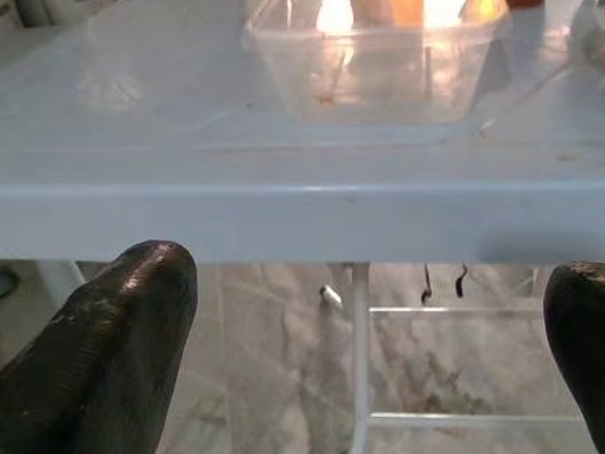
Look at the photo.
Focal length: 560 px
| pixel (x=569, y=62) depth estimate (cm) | 31.1 |
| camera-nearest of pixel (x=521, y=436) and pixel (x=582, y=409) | pixel (x=582, y=409) |
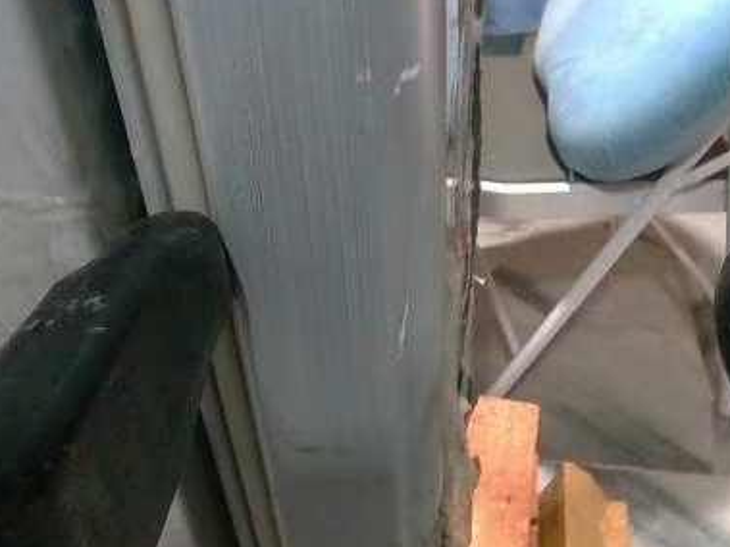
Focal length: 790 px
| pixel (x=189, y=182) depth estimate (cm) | 9.8 |
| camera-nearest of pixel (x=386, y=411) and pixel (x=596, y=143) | pixel (x=386, y=411) |
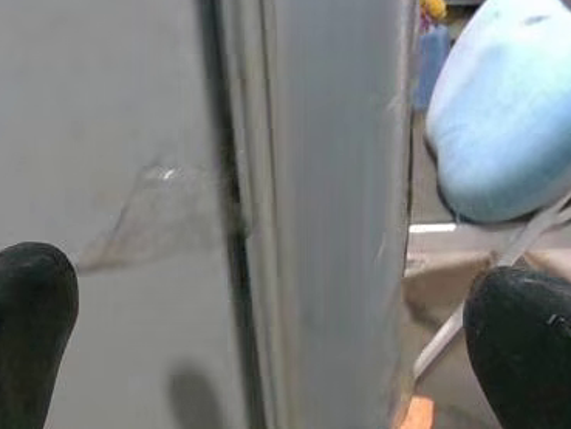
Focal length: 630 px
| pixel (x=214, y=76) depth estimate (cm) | 12.9 |
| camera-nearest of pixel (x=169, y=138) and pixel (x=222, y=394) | pixel (x=169, y=138) |
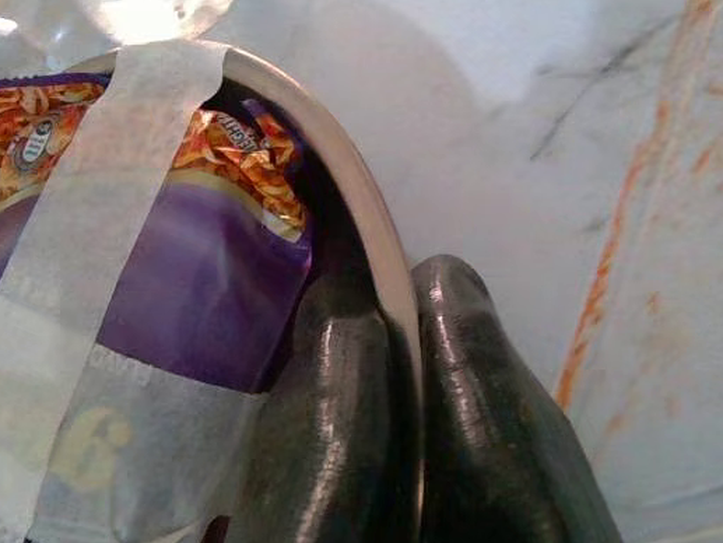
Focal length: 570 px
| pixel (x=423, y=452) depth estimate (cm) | 7.1 |
